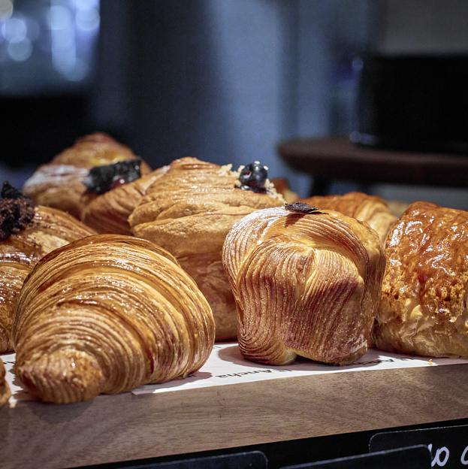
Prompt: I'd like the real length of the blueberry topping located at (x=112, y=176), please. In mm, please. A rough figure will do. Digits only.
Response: 40

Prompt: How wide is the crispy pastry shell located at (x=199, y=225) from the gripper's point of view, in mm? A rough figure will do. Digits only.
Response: 87

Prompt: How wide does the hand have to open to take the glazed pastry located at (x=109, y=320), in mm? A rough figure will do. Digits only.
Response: 95

